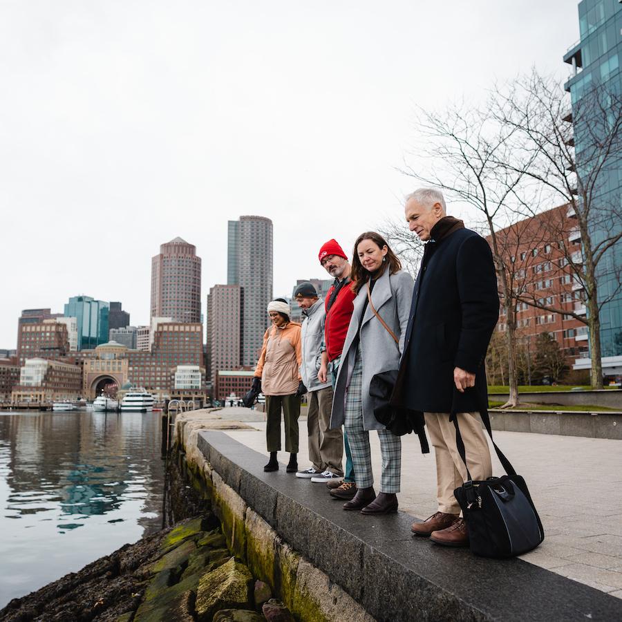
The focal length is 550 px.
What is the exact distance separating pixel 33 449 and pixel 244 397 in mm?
24149

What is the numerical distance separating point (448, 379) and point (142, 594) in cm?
423

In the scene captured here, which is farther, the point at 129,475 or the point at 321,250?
the point at 129,475

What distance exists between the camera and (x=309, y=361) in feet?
15.9

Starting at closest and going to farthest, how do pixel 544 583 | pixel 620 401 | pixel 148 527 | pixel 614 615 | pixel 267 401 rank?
1. pixel 614 615
2. pixel 544 583
3. pixel 267 401
4. pixel 148 527
5. pixel 620 401

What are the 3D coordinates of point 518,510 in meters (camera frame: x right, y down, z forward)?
(0.94, 0.90, 2.47)

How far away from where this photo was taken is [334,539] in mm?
2959

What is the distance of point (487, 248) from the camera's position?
111 inches

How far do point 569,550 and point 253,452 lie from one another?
508cm

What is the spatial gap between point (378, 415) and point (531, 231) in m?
18.0

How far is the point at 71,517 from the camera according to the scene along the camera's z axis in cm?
1161

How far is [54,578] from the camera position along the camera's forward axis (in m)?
7.90

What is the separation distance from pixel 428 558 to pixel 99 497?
43.5 feet

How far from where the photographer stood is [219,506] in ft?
22.3

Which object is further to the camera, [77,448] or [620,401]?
[77,448]

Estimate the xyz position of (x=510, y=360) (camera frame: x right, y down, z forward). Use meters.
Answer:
(5.86, 1.45, 16.11)

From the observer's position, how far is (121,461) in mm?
22172

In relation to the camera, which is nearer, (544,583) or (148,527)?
(544,583)

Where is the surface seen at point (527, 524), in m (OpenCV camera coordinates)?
(0.98, 0.97, 2.49)

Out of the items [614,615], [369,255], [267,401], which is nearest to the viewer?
[614,615]

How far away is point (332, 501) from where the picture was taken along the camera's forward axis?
3.72 meters

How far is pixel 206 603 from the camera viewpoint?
4.06 m

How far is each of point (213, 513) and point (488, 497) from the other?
18.2 ft
